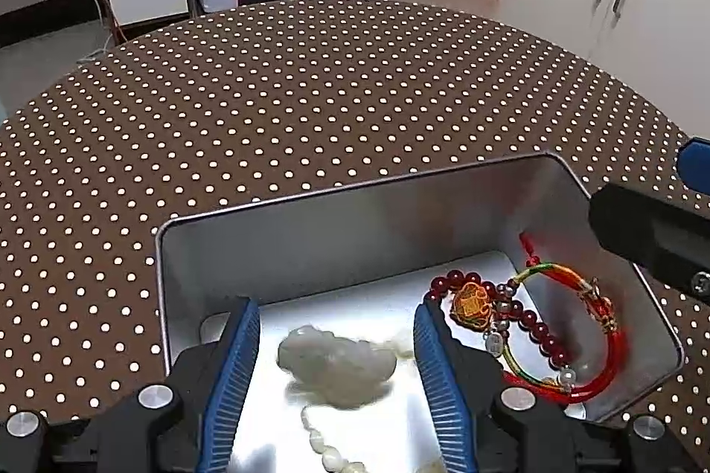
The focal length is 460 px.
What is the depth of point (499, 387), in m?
0.082
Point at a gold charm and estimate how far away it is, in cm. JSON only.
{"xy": [472, 306], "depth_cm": 17.9}
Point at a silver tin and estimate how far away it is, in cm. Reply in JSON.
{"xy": [336, 231], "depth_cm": 15.8}
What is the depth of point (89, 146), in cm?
24.2
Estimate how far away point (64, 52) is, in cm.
158.7
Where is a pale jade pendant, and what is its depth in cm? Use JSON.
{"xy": [336, 365], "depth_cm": 15.5}
